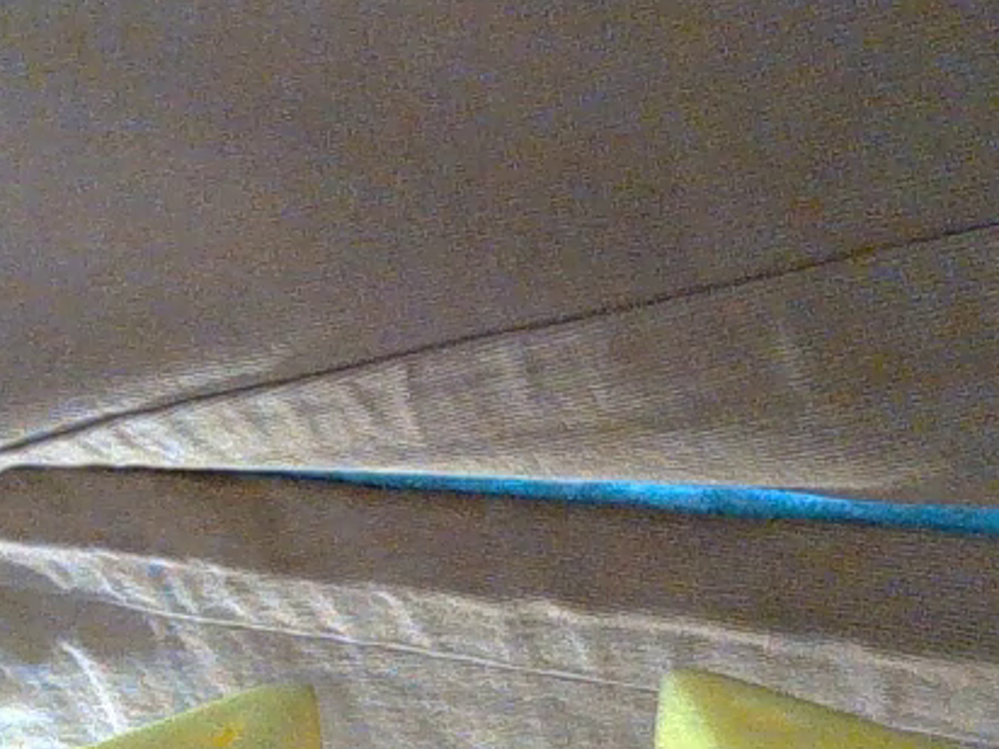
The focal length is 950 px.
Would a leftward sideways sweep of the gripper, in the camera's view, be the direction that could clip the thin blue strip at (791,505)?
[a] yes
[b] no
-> [b]
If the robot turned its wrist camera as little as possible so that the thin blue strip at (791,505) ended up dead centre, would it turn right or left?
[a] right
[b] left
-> [a]
